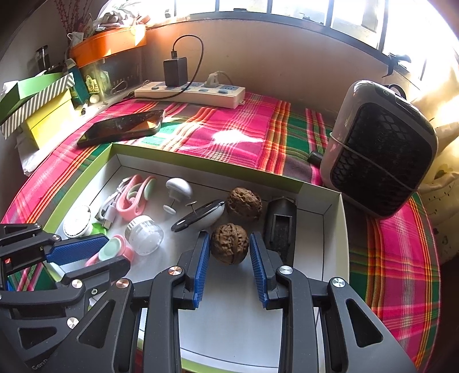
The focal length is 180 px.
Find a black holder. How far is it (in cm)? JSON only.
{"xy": [281, 227], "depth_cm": 12.4}
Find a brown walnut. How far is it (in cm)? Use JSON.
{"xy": [229, 244], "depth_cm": 11.3}
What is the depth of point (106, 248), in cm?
10.3
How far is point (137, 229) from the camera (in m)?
0.112
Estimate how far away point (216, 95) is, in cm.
29.1
